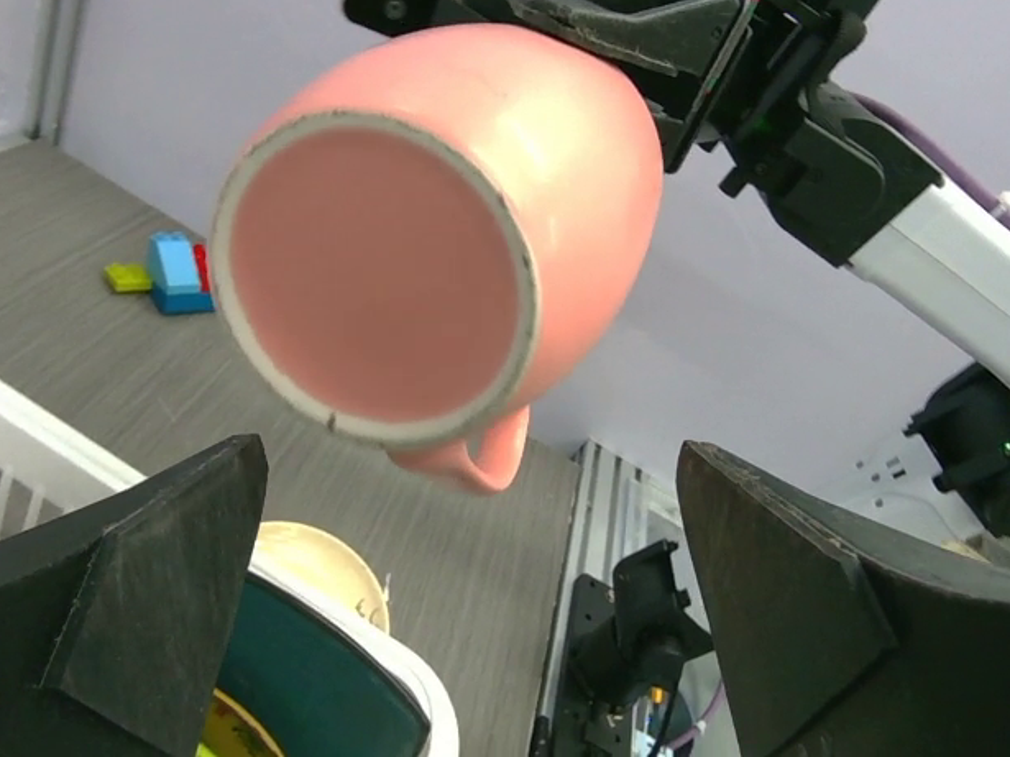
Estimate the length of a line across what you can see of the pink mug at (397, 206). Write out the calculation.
Actual span ≈ 7.1 cm
Edges: (260, 129), (608, 325)
Apparent span = sqrt((608 - 260)^2 + (325 - 129)^2) = 399 px
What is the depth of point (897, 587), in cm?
7.2
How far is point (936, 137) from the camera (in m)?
0.624
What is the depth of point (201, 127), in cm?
76.6
